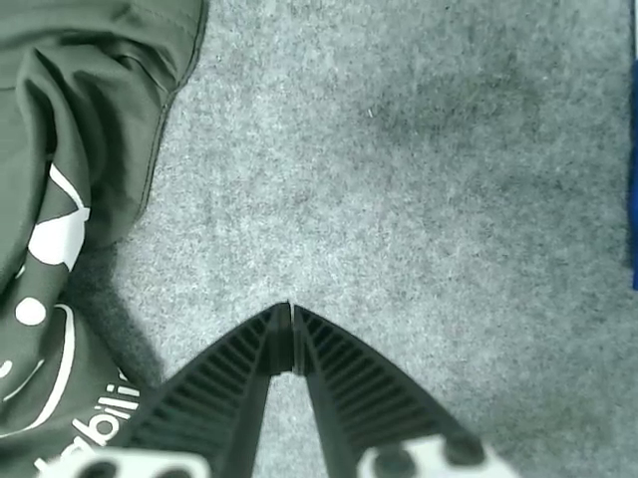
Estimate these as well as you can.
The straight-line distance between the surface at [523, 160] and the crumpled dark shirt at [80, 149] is 183 millimetres.
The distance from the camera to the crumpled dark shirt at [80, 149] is 175 millimetres.
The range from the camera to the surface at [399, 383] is 90 millimetres.
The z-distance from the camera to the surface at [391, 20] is 187 millimetres.
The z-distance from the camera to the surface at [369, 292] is 214 millimetres.
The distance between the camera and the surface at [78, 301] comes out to 222 millimetres.
